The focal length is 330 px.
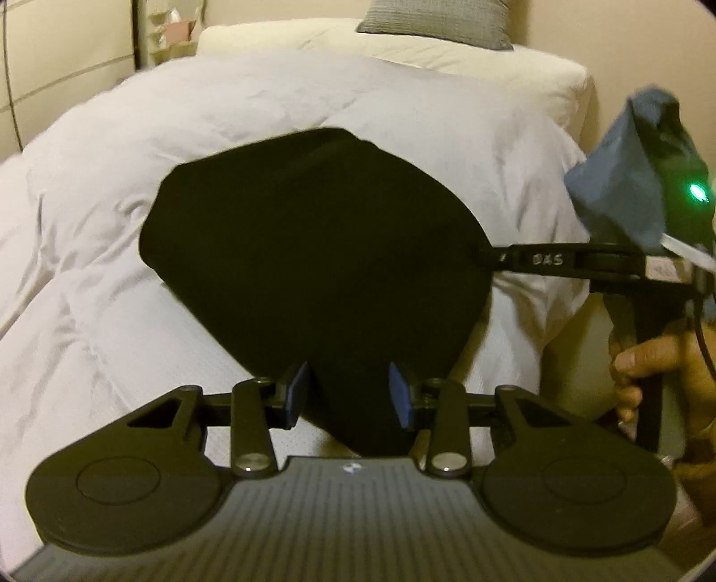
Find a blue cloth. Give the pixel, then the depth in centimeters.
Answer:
(626, 179), 31.6 centimeters

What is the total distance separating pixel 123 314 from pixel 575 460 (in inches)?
11.59

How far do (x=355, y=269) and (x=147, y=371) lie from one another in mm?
158

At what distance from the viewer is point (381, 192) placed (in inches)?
9.37

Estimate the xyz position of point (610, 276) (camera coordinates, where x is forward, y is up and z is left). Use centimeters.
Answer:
(16.0, 1.2, -15.4)

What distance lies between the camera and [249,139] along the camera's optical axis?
39.7 cm

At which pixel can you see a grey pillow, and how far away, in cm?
[433, 19], 56.9 cm

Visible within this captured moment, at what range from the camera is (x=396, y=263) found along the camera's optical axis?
20.7 centimetres

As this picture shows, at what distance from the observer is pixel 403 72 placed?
55.5 centimetres

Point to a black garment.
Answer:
(313, 250)

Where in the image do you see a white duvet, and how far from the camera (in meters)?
(111,250), 0.276 meters

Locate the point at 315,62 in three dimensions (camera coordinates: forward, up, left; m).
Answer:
(0.577, 0.489, 0.084)

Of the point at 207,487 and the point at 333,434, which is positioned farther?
the point at 333,434

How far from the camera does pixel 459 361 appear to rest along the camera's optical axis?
0.621 ft

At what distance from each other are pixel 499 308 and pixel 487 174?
0.554 feet

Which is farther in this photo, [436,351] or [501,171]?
[501,171]

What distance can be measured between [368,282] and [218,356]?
0.106 m

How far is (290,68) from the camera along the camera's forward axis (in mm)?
549

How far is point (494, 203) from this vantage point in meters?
0.296

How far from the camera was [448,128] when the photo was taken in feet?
1.197

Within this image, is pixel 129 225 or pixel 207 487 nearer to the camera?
pixel 207 487
